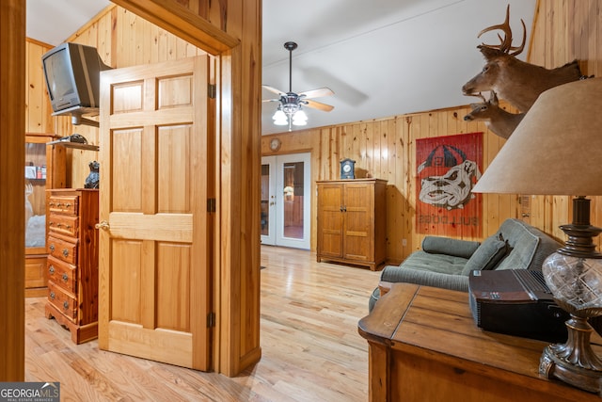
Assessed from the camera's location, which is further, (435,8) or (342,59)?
(342,59)

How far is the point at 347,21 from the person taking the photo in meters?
2.89

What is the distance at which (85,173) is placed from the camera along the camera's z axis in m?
3.21

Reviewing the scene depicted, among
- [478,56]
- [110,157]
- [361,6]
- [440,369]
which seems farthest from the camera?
[478,56]

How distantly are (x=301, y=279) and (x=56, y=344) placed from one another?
2.58m

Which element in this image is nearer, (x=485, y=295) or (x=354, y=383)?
(x=485, y=295)

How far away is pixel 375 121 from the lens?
16.6 ft

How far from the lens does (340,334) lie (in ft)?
7.72

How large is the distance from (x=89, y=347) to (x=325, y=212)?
141 inches

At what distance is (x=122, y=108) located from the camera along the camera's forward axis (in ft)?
6.73

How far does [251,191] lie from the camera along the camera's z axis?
6.31 ft

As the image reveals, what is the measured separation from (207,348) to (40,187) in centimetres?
298

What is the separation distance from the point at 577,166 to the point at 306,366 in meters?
1.86

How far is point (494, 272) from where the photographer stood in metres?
1.17

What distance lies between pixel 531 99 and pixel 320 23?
216 cm

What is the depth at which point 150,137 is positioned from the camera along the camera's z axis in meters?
1.95

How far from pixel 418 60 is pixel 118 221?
142 inches

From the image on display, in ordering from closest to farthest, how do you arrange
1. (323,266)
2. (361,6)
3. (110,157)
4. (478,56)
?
(110,157) < (361,6) < (478,56) < (323,266)

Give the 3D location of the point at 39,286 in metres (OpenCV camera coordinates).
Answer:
(-2.90, 0.95, 3.18)

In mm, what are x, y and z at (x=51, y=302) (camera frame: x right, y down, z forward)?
(-2195, 893, 2520)

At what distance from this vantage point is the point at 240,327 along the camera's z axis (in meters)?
1.83

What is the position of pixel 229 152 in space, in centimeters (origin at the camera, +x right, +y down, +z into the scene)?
(-44, -29, 176)

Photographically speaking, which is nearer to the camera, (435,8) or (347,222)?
(435,8)
